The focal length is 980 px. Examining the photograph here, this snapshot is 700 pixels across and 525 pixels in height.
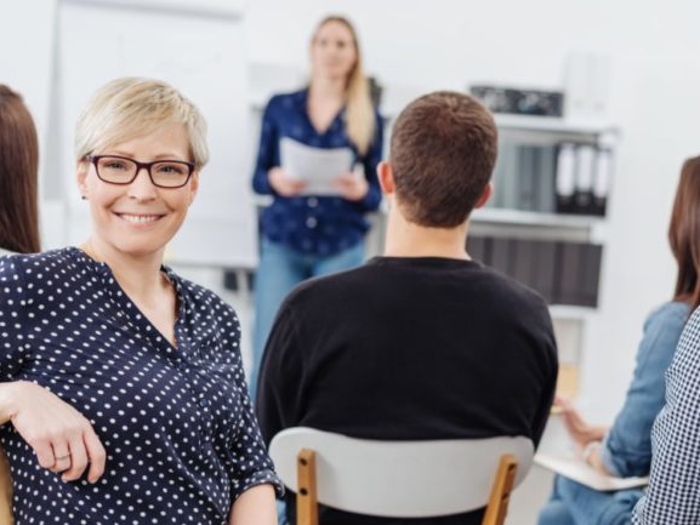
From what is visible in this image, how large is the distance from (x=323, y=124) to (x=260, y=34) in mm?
871

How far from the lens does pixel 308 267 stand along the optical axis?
12.6 feet

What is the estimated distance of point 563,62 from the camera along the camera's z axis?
4.48m

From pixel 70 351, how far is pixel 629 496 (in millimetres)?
1308

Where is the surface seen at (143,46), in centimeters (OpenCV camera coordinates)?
(-83, -87, 397)

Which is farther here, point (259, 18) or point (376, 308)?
point (259, 18)

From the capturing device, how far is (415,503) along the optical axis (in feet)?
5.54

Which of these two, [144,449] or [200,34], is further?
[200,34]

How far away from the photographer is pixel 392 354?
1.82 m

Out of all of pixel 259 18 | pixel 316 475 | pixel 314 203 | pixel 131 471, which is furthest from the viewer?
pixel 259 18

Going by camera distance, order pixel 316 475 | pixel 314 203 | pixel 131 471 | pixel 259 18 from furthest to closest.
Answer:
1. pixel 259 18
2. pixel 314 203
3. pixel 316 475
4. pixel 131 471

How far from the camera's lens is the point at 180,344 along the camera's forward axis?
1.44 metres

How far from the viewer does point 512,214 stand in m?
4.20

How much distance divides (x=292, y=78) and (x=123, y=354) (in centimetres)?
315

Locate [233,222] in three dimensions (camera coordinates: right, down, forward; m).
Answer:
(-0.49, -0.17, 4.09)

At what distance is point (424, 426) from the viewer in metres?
1.80

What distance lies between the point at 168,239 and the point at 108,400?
0.28 m

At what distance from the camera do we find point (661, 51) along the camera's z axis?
14.3 feet

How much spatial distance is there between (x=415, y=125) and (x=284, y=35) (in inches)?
104

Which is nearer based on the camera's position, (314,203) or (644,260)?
(314,203)

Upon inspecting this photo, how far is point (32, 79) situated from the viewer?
145 inches

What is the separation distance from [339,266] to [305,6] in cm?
136

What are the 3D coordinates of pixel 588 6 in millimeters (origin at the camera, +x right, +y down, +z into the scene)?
(1117, -1196, 4528)
